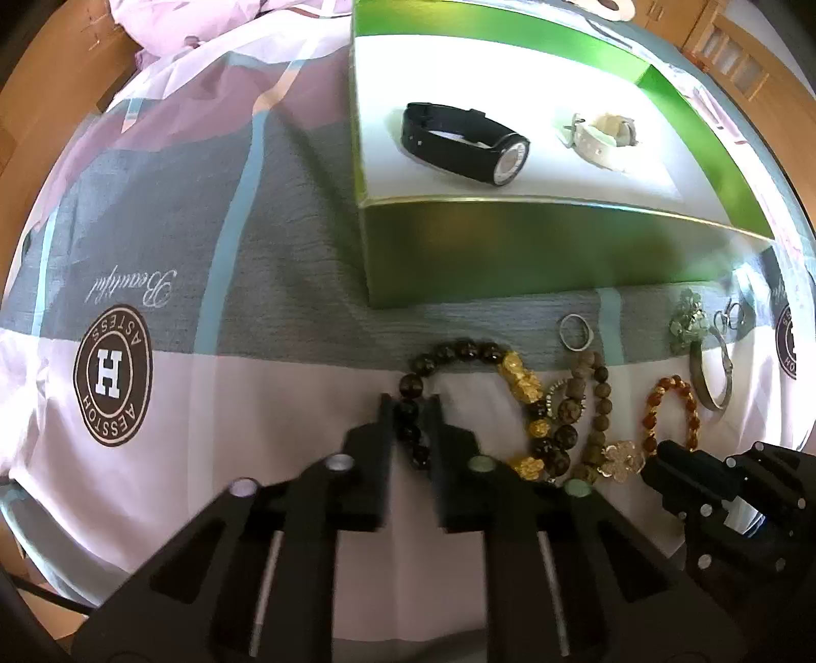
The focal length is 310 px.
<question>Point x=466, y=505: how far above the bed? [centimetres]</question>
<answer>5.2</answer>
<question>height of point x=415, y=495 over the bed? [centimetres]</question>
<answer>0.0</answer>
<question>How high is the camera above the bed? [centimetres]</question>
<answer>12.8</answer>
